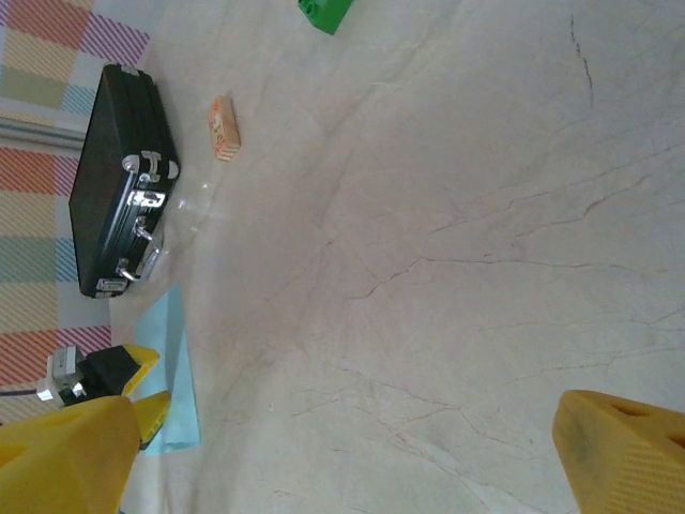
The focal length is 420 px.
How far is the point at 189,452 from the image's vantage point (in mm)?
490

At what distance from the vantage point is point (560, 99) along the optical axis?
19.4 centimetres

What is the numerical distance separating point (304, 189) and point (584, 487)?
28.3 cm

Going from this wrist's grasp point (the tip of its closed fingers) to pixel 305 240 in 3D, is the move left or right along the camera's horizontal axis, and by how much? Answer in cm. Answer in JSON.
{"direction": "left", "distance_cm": 2.7}

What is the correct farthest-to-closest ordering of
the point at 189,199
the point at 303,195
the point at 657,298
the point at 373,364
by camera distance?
1. the point at 189,199
2. the point at 303,195
3. the point at 373,364
4. the point at 657,298

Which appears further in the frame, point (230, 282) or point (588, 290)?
point (230, 282)

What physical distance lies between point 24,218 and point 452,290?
843 mm

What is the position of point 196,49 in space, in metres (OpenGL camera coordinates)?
(-0.170, 0.251, -0.502)

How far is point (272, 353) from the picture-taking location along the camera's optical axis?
0.367m

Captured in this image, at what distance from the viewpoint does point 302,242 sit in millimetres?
338

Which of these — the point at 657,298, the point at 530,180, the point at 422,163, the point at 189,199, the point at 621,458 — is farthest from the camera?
the point at 189,199

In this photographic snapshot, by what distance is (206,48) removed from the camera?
1.578 feet

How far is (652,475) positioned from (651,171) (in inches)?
5.70

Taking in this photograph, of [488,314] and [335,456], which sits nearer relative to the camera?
[488,314]

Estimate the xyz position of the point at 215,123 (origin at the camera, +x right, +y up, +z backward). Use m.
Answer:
(-0.123, 0.136, -0.423)

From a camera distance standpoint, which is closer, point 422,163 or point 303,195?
point 422,163

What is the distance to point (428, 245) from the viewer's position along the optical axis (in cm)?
24.7

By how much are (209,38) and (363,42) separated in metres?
0.268

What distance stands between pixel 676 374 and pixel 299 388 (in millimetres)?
246

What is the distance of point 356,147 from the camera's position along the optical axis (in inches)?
11.55

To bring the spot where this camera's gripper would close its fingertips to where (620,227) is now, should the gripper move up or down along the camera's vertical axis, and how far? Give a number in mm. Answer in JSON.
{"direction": "up", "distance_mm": 48}

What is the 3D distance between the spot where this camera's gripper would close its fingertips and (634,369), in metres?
0.143

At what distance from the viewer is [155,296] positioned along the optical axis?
584mm

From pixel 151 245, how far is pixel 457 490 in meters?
0.510

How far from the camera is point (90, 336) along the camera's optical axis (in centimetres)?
78.4

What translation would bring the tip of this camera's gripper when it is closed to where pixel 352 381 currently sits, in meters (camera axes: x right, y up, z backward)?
(0.009, -0.050, -0.199)

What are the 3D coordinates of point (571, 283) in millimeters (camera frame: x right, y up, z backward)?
(106, -11, -189)
